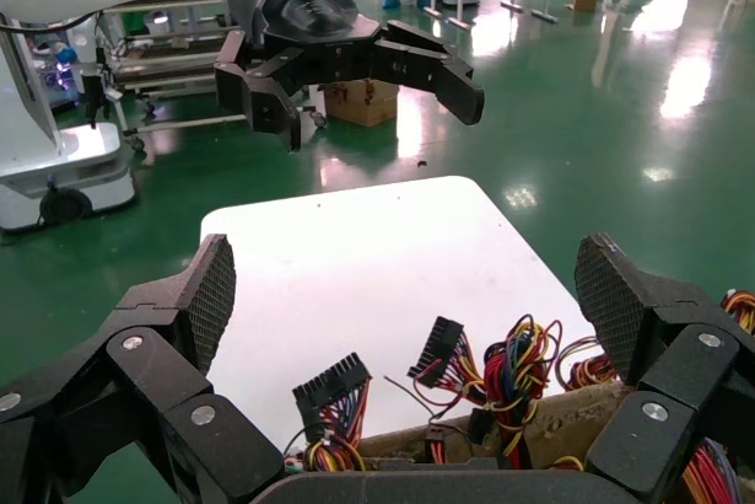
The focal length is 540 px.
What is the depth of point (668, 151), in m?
2.799
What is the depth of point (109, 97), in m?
2.125
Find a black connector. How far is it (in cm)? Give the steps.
Position in the image: (446, 332)
Opposite edges: (420, 383), (453, 321)
Size in pixels = sqrt((453 - 420)**2 + (383 - 321)**2) = 70 px
Physical size ~ 5.0 cm
Distance = focal length * physical size / size in pixels = 540 * 5.0 / 70 = 38.6 cm
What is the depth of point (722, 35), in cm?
457.7
